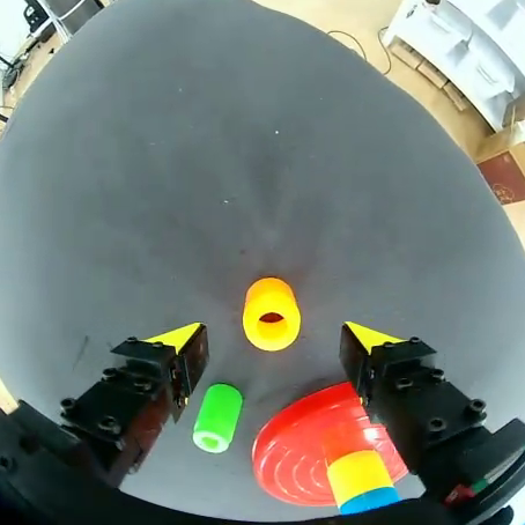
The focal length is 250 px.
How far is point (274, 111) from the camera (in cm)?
16.7
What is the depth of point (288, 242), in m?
0.163
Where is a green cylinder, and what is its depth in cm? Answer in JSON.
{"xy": [217, 418], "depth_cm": 12.0}
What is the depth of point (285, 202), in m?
0.164
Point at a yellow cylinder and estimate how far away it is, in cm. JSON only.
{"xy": [271, 316], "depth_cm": 11.9}
